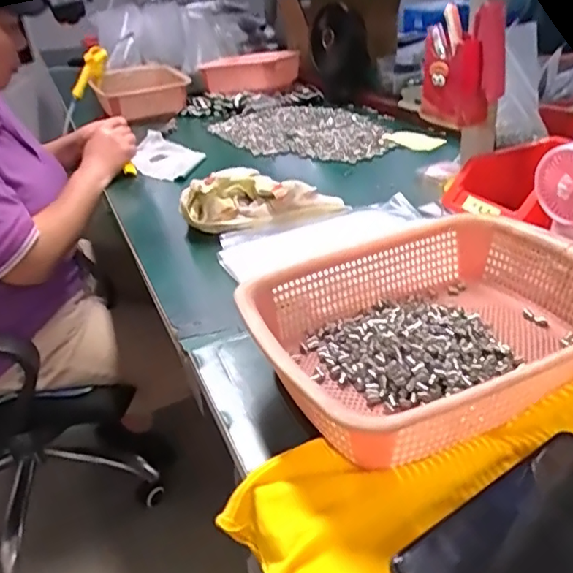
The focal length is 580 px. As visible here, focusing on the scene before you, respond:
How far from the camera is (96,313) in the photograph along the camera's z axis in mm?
1042

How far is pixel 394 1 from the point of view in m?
1.44

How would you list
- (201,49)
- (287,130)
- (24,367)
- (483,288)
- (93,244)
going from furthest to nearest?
(201,49) > (93,244) > (287,130) > (24,367) > (483,288)

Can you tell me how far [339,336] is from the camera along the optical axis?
0.52m

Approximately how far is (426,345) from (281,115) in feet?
2.86

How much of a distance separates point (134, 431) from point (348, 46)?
1.00 m

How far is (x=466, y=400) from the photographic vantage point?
358 millimetres

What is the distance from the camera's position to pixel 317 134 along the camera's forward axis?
3.654 ft

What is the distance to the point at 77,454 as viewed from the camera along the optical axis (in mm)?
1351

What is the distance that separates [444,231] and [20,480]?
117.1cm

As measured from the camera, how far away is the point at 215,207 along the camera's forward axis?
0.76m

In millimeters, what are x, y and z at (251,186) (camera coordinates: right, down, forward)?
(-48, -134, 776)

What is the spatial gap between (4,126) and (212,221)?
430 mm

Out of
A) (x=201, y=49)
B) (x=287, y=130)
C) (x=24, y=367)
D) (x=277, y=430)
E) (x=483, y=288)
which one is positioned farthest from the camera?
(x=201, y=49)

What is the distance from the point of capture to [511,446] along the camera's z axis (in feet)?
1.33

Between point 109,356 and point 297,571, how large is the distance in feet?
2.48

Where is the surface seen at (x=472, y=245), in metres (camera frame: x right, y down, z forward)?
(0.186, -0.041, 0.577)

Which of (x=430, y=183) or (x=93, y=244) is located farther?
(x=93, y=244)

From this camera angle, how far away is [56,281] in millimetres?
956

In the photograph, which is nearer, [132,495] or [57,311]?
[57,311]

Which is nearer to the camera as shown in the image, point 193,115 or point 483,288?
point 483,288

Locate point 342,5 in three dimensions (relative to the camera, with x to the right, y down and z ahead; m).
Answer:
(0.123, -0.616, 1.263)

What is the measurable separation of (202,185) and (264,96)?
0.64 metres
